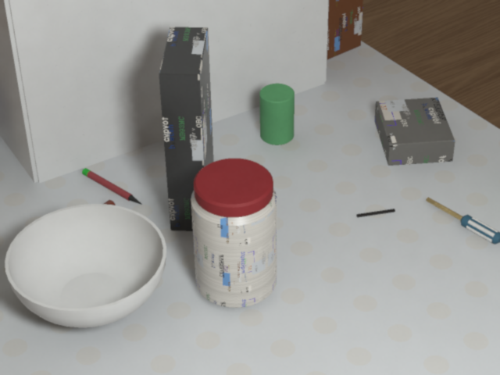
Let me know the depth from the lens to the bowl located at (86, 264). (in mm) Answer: 1104 millimetres
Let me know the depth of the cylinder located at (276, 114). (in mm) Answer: 1235 millimetres
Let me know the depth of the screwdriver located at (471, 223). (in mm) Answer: 1133 millimetres
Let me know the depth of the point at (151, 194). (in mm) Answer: 1196 millimetres
